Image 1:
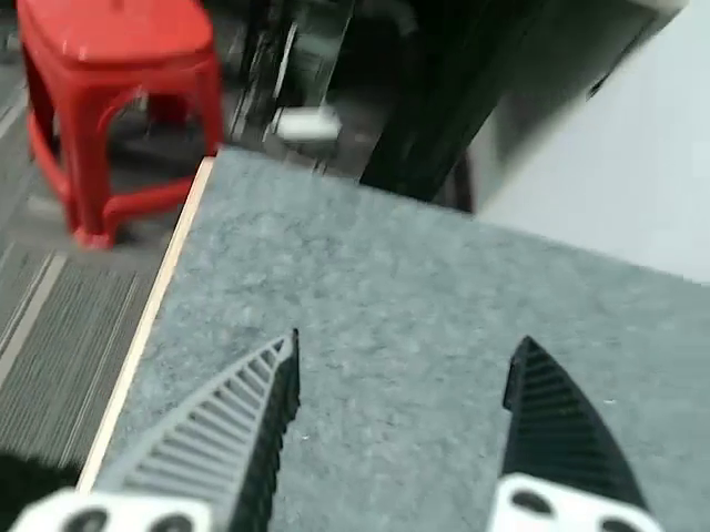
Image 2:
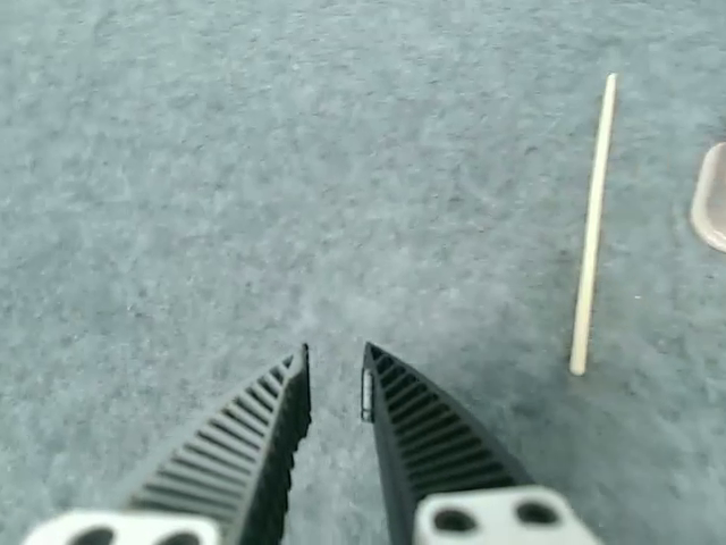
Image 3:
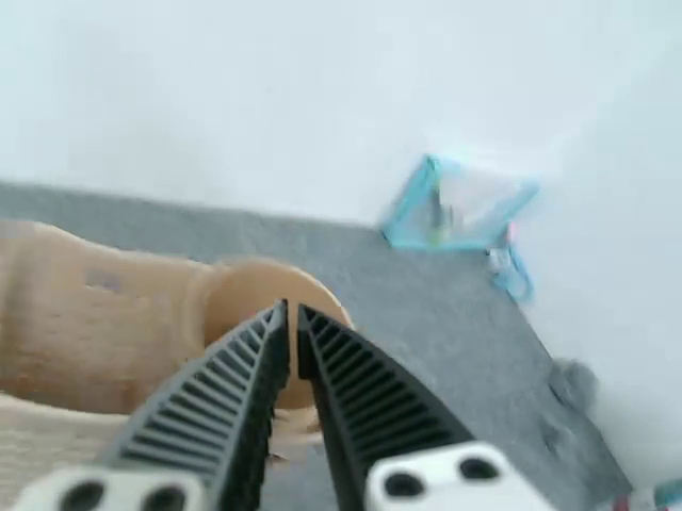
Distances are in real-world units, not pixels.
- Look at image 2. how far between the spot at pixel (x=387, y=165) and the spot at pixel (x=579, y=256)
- About 101 millimetres.
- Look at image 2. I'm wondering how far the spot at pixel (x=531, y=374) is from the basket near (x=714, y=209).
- About 124 millimetres.
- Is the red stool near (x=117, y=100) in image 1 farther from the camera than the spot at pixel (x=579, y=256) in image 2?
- Yes.
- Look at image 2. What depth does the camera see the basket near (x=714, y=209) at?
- About 241 millimetres.
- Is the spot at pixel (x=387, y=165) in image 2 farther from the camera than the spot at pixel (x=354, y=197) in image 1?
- No.
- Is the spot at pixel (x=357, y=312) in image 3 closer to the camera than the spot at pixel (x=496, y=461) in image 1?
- No.
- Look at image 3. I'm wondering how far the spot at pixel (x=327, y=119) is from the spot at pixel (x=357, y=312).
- About 202 millimetres.
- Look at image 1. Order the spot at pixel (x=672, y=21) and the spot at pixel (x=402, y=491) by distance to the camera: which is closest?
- The spot at pixel (x=402, y=491).
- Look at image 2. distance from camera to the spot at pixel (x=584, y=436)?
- About 199 millimetres.
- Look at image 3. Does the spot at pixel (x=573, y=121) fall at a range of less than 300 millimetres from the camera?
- No.
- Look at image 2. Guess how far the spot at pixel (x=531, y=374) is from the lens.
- About 210 millimetres.
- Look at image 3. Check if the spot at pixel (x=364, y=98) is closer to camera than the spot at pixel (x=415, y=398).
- No.
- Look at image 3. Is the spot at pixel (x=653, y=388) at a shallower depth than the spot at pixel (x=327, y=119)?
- No.
